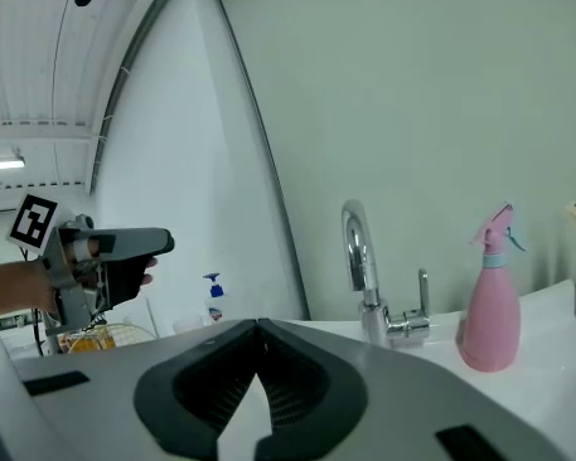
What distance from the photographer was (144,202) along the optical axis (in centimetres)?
88.4

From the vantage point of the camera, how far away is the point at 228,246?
522mm

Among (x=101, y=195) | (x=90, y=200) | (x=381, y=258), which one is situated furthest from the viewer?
(x=90, y=200)

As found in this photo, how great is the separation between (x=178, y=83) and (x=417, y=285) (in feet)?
3.521

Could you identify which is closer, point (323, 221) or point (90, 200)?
point (323, 221)

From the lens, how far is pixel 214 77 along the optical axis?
0.487 meters

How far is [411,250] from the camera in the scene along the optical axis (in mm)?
410

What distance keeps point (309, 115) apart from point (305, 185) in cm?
20.6

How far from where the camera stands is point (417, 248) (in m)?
0.402

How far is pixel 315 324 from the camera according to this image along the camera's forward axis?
0.412m

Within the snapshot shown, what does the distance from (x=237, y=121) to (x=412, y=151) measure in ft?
1.635

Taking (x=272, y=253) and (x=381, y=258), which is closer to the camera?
(x=381, y=258)

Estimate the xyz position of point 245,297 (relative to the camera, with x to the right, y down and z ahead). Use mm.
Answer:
(-116, 189, 503)

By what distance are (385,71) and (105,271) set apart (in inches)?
27.70

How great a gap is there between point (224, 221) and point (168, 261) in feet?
1.580

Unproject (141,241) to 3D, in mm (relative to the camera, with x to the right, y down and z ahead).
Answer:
(-161, 13, 174)

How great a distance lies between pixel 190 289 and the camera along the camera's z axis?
0.681m

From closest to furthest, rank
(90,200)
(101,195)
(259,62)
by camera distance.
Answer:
(259,62), (101,195), (90,200)

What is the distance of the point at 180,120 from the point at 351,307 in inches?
34.04

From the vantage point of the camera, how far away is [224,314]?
43.1 centimetres

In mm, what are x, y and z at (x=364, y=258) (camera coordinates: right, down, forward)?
(67, 24, 162)

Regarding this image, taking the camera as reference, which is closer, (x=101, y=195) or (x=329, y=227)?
(x=329, y=227)

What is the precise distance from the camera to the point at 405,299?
0.419 meters
